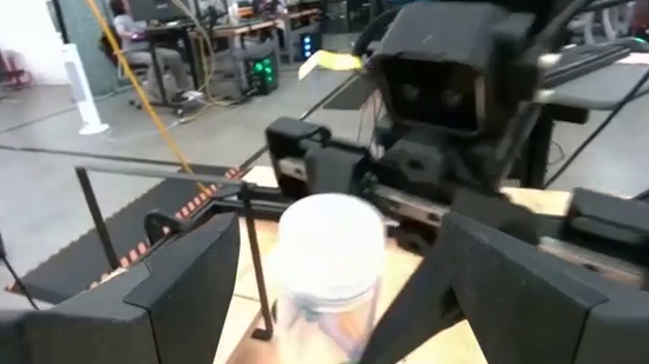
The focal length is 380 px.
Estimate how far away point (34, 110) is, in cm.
493.3
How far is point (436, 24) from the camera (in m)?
0.15
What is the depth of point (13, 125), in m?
4.42
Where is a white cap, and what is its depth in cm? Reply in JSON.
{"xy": [332, 226], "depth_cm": 11.3}
